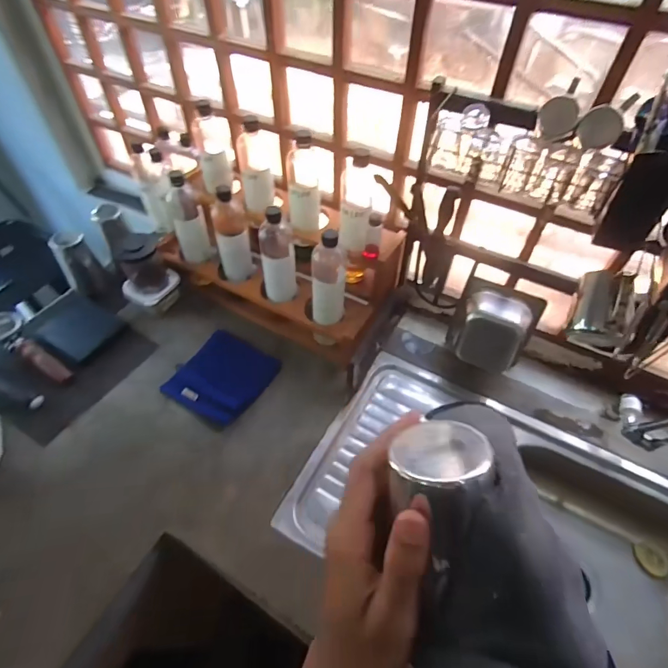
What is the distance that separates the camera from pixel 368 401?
0.86 metres

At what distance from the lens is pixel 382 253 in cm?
82.2

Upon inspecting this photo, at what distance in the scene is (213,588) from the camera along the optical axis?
815 millimetres

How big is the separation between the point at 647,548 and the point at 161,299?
1138 mm

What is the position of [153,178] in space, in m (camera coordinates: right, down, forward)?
(-0.445, -0.382, 1.009)

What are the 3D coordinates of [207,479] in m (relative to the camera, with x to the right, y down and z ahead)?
(-0.229, 0.263, 0.739)

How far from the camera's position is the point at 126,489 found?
2.439 ft

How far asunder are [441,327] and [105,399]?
737 mm

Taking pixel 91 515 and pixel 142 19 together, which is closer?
pixel 91 515

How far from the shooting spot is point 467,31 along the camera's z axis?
1.874 feet

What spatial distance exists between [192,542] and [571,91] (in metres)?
0.88

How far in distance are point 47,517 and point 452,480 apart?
747mm

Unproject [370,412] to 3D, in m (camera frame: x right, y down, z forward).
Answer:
(0.077, 0.165, 0.858)

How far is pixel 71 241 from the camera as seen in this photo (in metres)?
0.93

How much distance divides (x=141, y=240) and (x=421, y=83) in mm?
645

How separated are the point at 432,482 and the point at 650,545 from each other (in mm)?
879

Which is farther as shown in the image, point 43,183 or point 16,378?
point 43,183

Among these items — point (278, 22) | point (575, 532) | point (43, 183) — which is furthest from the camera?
point (43, 183)

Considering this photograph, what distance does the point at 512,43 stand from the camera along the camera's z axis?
1.790ft

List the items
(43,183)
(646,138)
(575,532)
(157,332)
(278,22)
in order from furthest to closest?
1. (43,183)
2. (157,332)
3. (575,532)
4. (278,22)
5. (646,138)

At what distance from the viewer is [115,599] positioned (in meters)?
0.65

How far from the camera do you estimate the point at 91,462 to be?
742 mm

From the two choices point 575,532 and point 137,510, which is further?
point 575,532
